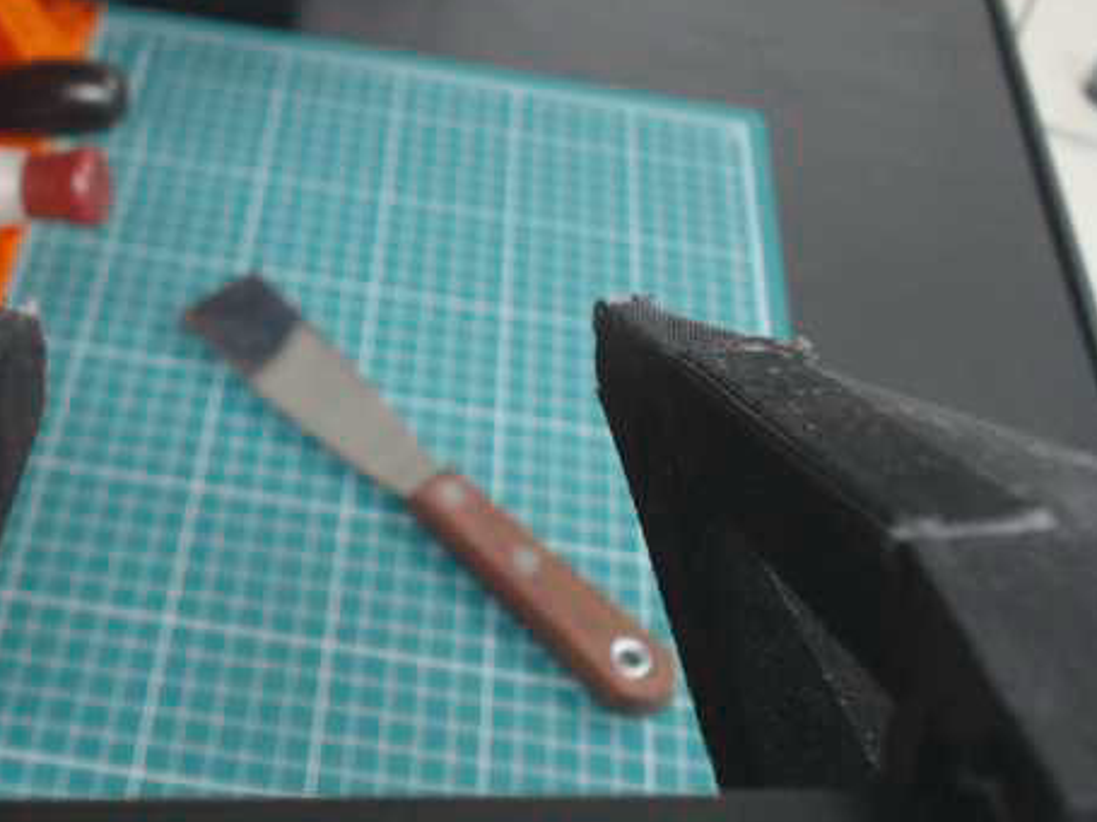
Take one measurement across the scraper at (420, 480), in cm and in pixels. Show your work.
Physical span ≈ 21.2 cm
Opposite edges: (215, 292), (664, 705)
Span in pixels = √((664 - 215)² + (705 - 292)²) = 610 px
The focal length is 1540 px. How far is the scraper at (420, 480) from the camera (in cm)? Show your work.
Depth = focal length · physical span / span in pixels = 1540 · 21.2 / 610 = 53.5 cm
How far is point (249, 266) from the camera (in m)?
0.575
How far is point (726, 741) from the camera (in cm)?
13.3
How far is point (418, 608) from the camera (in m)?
0.485
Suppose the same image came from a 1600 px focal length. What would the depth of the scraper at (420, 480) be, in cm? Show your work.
Depth = focal length · physical span / span in pixels = 1600 · 21.2 / 610 = 55.6 cm
